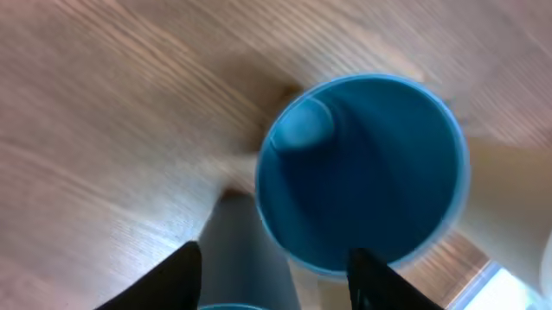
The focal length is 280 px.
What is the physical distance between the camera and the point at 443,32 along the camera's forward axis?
268mm

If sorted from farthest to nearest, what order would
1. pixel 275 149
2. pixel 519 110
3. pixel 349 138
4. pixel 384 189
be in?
1. pixel 519 110
2. pixel 275 149
3. pixel 349 138
4. pixel 384 189

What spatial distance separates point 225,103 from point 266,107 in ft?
0.13

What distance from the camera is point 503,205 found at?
1.038 feet

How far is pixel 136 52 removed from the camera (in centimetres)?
25.4

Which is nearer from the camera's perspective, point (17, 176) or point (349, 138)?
point (349, 138)

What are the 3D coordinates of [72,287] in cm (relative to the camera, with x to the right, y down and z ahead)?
(-22.2, 14.5, 30.4)

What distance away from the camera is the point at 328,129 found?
26.9 centimetres

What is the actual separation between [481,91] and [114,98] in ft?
1.19

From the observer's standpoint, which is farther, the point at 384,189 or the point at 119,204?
the point at 119,204

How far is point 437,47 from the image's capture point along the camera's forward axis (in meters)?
0.27

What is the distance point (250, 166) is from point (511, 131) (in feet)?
0.92

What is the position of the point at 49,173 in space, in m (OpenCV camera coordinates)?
(-0.222, 0.019, 0.274)

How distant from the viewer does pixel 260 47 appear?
260 millimetres

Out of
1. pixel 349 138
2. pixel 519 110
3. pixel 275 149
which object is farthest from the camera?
pixel 519 110

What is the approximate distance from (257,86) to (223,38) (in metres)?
0.05

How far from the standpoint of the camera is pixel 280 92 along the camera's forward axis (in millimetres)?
271

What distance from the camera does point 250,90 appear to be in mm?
268

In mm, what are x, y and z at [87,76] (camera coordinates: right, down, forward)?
(-172, -72, 256)

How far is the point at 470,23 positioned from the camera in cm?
26.8

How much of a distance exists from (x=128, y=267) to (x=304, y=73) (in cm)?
27.6
